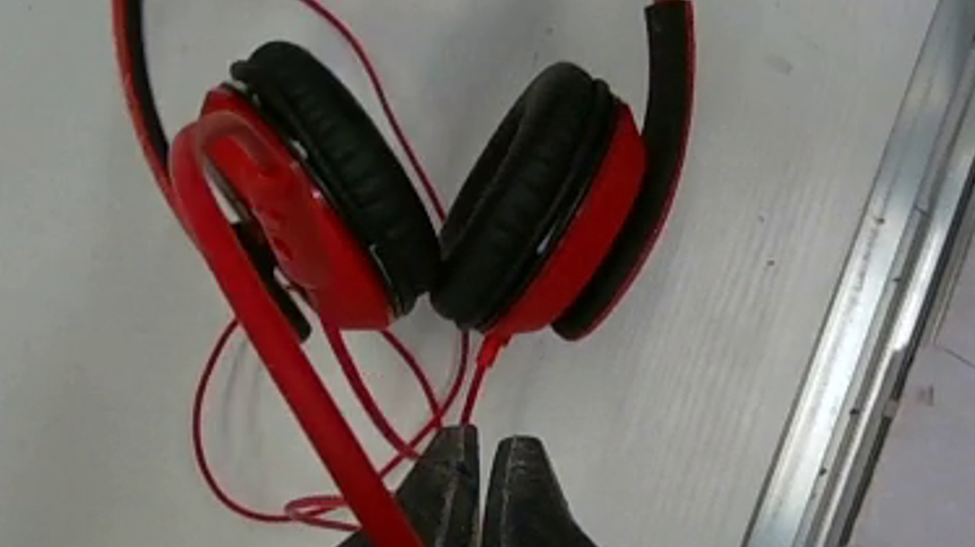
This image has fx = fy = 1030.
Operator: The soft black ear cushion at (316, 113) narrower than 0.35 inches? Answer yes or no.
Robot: no
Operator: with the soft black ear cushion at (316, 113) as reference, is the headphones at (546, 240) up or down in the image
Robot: down
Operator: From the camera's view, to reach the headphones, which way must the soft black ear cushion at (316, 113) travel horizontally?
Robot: right
